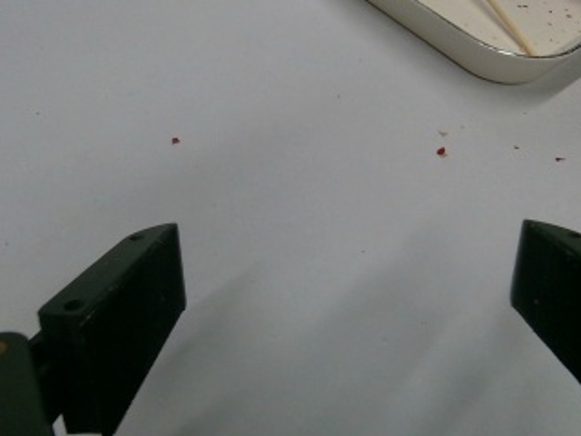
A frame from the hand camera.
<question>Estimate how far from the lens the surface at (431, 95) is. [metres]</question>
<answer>About 0.167 metres.</answer>
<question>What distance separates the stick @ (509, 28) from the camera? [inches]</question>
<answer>About 7.4 inches.</answer>
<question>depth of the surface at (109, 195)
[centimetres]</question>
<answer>About 13.9 centimetres.</answer>
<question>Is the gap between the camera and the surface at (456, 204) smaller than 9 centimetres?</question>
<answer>No.</answer>
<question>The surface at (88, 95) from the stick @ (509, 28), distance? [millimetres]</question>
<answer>About 197 millimetres.</answer>
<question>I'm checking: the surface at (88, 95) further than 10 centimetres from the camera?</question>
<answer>Yes.</answer>
